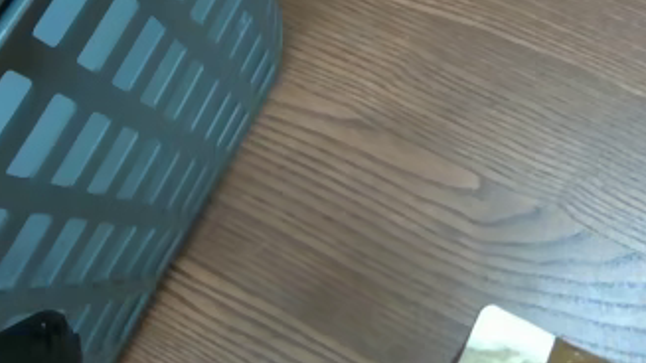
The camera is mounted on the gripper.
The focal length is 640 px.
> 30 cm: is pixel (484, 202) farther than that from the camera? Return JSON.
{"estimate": true}
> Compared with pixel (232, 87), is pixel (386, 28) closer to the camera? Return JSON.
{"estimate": false}
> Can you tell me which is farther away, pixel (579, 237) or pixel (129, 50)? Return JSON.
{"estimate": "pixel (579, 237)"}
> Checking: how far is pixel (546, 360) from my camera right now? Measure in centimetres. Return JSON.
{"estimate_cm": 35}
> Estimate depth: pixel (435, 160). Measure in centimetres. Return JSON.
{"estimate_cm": 39}
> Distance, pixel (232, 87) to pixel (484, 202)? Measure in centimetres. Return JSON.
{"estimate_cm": 16}
